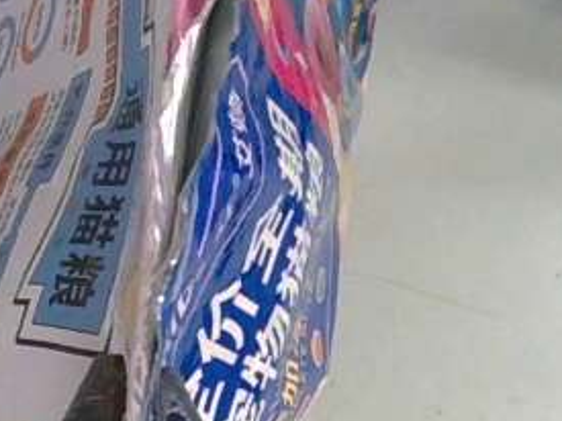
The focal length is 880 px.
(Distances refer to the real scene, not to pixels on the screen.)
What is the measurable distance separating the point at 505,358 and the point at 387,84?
14.7cm

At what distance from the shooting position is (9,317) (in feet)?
0.48

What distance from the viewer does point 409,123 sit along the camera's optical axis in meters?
0.46

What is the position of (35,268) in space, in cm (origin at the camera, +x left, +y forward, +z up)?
(4.2, 14.7, -1.0)

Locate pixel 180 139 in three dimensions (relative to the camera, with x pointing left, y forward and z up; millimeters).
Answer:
(14, 121, 10)

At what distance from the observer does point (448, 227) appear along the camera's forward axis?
0.44 meters

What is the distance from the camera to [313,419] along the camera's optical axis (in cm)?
40.6

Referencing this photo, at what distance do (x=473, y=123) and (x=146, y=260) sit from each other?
0.36 meters

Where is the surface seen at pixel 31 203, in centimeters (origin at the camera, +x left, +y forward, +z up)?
(4.6, 15.7, 0.1)

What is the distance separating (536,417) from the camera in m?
0.42

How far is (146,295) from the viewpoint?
0.383 ft

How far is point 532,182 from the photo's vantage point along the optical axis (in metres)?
0.46

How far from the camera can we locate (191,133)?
4.86 inches

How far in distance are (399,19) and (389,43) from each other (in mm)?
15

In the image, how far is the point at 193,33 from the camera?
123 mm
